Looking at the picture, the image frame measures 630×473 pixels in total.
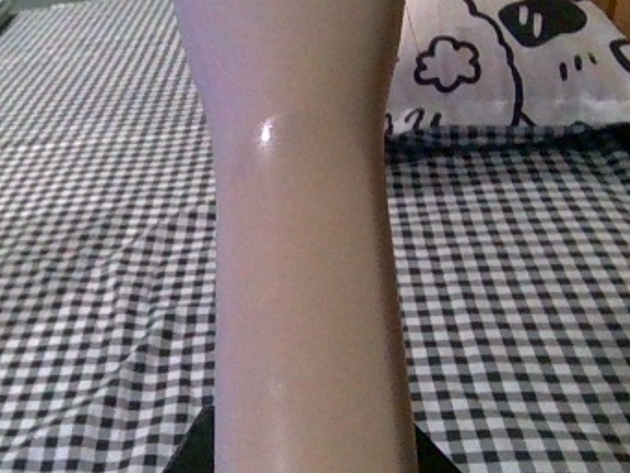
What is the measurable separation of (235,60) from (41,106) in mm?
1127

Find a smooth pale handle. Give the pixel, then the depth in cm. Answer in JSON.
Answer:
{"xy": [303, 187], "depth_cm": 9.5}

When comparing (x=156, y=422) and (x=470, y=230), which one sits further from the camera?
(x=470, y=230)

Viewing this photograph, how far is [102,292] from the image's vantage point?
72.7 centimetres

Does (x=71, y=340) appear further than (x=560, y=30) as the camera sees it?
No

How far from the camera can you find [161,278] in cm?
74.0

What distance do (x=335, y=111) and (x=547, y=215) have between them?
72.3 centimetres

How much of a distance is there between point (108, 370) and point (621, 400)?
418 millimetres

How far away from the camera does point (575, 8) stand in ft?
2.82

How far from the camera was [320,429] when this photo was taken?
79mm

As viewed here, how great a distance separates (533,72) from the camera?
32.48 inches

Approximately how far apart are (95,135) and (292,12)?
3.222 ft

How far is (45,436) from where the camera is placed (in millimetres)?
570

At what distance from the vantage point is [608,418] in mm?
562

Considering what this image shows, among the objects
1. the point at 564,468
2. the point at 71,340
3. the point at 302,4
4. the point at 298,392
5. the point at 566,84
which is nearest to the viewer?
the point at 298,392

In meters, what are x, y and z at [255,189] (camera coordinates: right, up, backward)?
(-0.008, 0.006, -0.097)

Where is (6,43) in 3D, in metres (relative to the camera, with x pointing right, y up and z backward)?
(-0.607, 0.381, -1.408)

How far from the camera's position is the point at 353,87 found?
0.10 metres
